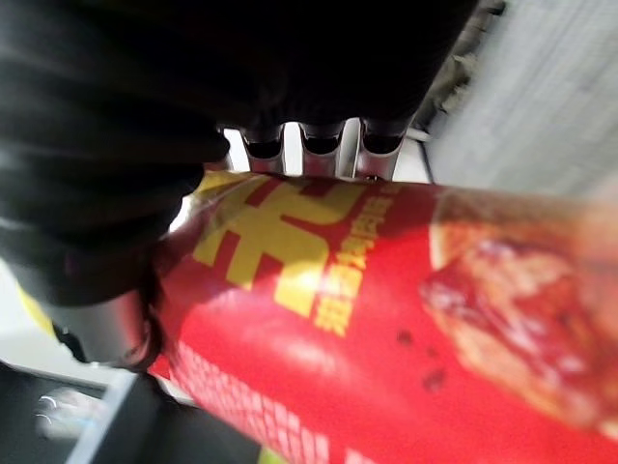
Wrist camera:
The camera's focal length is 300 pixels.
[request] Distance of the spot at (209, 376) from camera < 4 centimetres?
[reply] No.
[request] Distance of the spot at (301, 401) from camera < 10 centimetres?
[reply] Yes.
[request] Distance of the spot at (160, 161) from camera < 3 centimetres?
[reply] No.
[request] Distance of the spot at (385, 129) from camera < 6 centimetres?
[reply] No.
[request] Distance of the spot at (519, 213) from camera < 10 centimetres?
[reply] Yes.
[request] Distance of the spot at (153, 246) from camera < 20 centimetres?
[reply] Yes.
